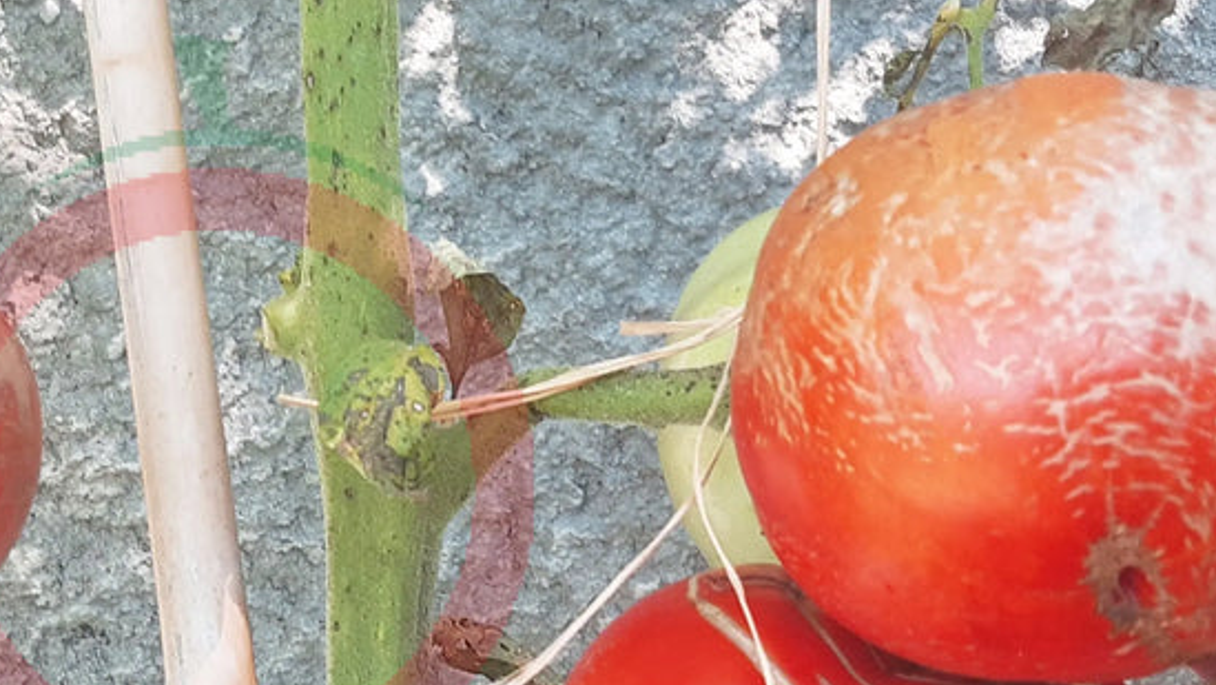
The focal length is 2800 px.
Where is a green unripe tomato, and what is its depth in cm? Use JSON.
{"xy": [709, 442], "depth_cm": 32.8}
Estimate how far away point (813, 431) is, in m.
0.288
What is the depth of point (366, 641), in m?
0.361
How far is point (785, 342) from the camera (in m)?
0.291
